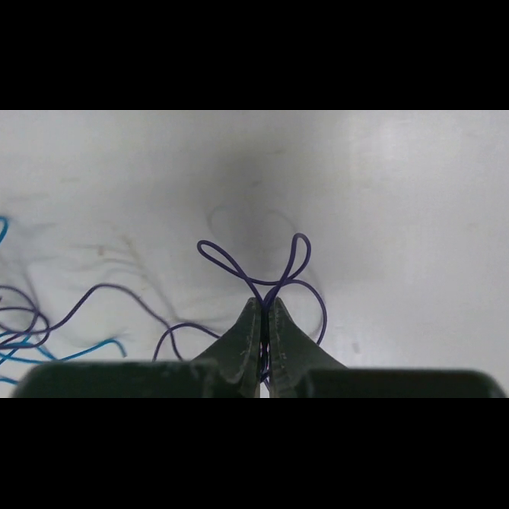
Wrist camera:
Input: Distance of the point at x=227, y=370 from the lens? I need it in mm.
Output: 69 mm.
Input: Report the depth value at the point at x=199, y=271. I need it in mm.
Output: 167 mm.
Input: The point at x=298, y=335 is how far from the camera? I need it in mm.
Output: 96 mm.
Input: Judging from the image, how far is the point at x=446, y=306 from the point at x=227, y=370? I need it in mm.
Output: 139 mm.
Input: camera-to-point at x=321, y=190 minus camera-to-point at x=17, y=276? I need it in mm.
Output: -32 mm.
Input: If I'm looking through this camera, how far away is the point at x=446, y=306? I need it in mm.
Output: 162 mm.
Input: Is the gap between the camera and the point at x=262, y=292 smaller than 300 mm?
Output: Yes.
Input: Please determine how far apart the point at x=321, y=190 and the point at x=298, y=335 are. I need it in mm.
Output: 74 mm.
